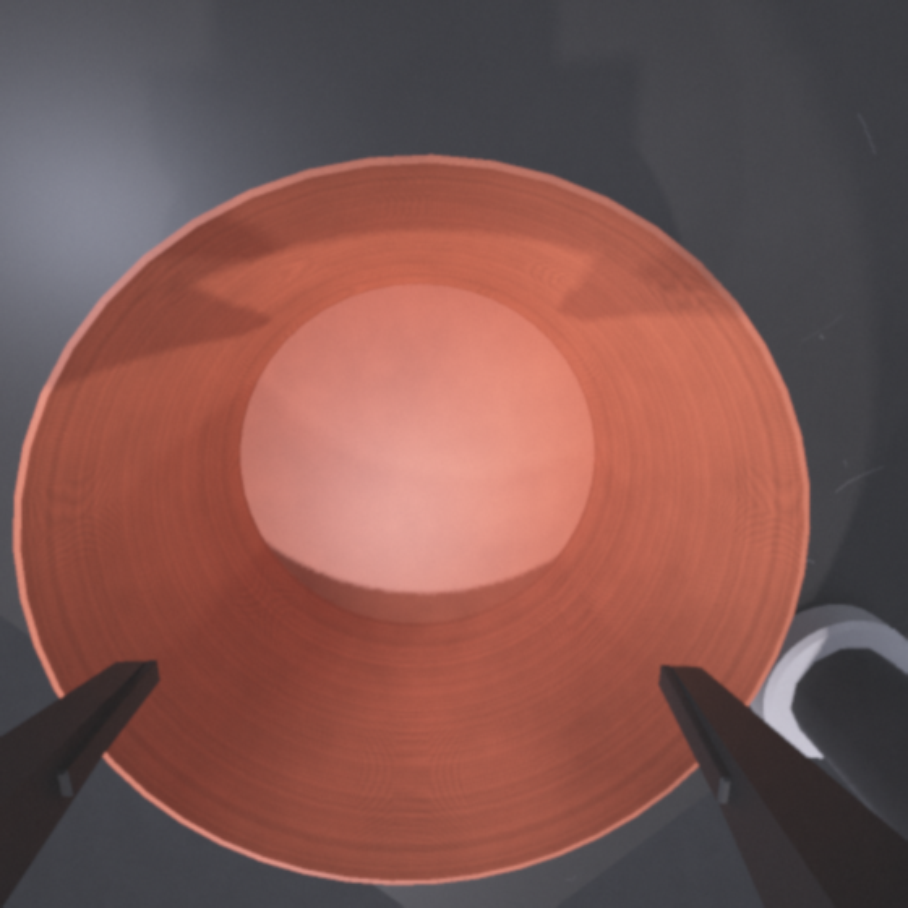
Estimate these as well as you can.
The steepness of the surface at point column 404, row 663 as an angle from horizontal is 74 degrees.
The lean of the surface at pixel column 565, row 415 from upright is 90 degrees.
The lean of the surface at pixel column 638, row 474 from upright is 15 degrees.
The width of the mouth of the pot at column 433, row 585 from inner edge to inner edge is 0.225 metres.
